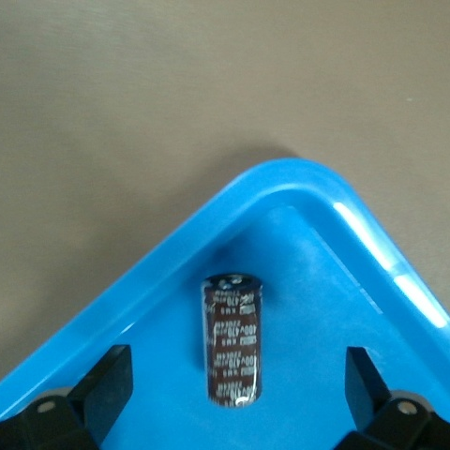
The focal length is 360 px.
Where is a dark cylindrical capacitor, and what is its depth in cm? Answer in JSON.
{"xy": [233, 338], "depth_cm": 16.9}
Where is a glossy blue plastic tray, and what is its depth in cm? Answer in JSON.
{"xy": [399, 280], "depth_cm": 17.0}
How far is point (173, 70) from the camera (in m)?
0.174
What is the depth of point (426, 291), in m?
0.172
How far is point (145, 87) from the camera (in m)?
0.175
